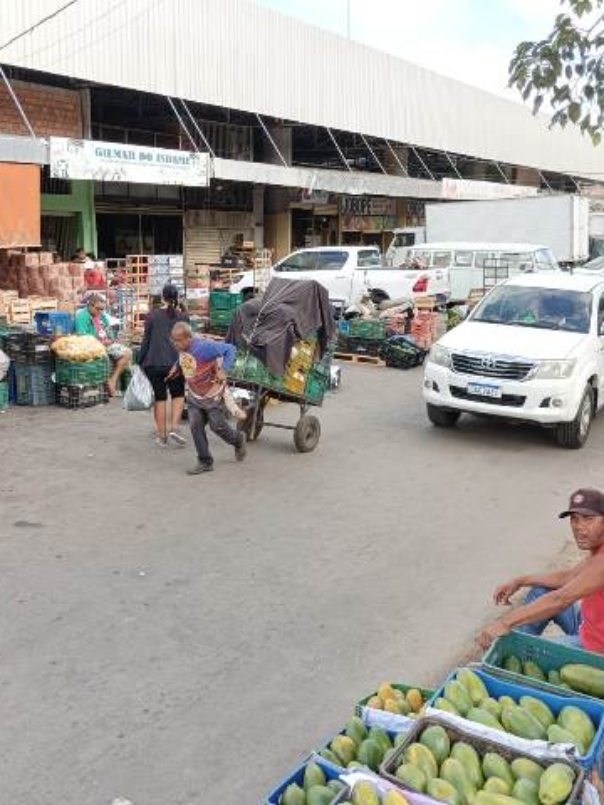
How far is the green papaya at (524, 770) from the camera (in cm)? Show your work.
Opposite edges: (510, 768), (543, 768)
Real size ≈ 11.9 cm
Apparent size = 543 − 510 = 33 px
Focal length ≈ 880 px
Distance from the camera = focal length × real size ÷ apparent size = 880 × 11.9 ÷ 33 = 317.3 cm
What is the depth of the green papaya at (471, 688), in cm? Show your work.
Opposite edges: (460, 668), (484, 700)
Real size ≈ 16.8 cm
Apparent size = √((484 − 460)² + (700 − 668)²) = 40 px
Distance from the camera = focal length × real size ÷ apparent size = 880 × 16.8 ÷ 40 = 369.6 cm
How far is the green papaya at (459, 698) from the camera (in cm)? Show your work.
Opposite edges: (447, 683), (469, 710)
Real size ≈ 14.3 cm
Apparent size = √((469 − 447)² + (710 − 683)²) = 35 px
Distance from the camera = focal length × real size ÷ apparent size = 880 × 14.3 ÷ 35 = 359.5 cm
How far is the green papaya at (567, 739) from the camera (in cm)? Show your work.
Opposite edges: (546, 731), (586, 748)
Real size ≈ 16.7 cm
Apparent size = √((586 − 546)² + (748 − 731)²) = 43 px
Distance from the camera = focal length × real size ÷ apparent size = 880 × 16.7 ÷ 43 = 341.8 cm
